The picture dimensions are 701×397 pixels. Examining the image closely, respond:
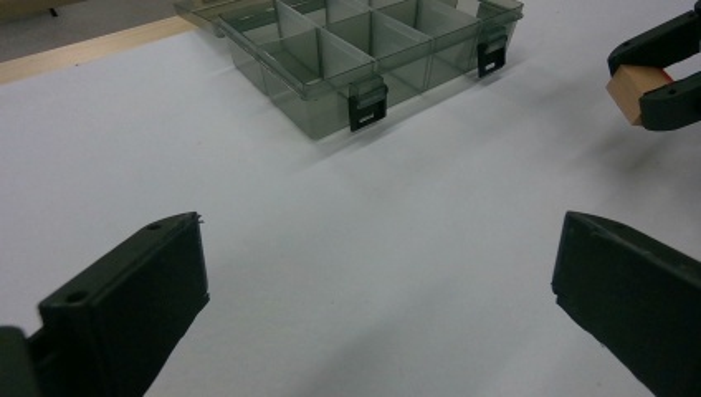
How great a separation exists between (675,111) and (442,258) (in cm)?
12.8

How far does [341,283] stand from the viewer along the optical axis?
169mm

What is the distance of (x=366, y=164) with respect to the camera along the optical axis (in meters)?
0.222

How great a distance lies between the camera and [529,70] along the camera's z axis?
0.978 feet

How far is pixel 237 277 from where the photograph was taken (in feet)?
0.561

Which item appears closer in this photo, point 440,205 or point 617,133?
point 440,205

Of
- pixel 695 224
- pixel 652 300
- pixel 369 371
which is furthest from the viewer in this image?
pixel 695 224

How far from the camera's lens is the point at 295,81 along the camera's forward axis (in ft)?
0.681

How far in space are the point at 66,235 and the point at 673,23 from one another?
13.53 inches

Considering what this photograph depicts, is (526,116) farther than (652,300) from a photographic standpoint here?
Yes

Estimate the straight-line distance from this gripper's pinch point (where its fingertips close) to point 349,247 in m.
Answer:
0.072

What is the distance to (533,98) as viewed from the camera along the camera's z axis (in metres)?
0.271

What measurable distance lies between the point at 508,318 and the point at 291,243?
10.7cm

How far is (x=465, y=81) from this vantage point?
28.4 centimetres

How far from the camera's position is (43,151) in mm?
230

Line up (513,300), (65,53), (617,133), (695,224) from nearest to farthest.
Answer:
(513,300) < (695,224) < (617,133) < (65,53)

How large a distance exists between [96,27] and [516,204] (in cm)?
239.5

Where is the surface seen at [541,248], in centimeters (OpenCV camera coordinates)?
(9.8, 2.5, 18.2)

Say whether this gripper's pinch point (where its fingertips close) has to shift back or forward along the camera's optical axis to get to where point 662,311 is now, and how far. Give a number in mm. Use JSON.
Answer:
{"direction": "back", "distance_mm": 48}

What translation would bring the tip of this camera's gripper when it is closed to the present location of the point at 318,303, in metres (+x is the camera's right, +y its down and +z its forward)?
(-0.024, 0.040, 0.049)

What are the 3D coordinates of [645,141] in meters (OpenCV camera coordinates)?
(0.199, -0.039, 0.239)

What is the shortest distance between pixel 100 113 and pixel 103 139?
0.109ft

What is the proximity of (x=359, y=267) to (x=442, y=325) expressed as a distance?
0.046m

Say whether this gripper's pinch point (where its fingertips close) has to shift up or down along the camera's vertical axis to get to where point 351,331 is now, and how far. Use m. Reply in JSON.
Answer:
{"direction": "down", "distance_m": 0.050}

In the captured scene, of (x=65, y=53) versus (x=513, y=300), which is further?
(x=65, y=53)

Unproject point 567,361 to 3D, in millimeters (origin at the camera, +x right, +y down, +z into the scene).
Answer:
(90, 67, 146)

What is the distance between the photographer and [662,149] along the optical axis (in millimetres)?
233
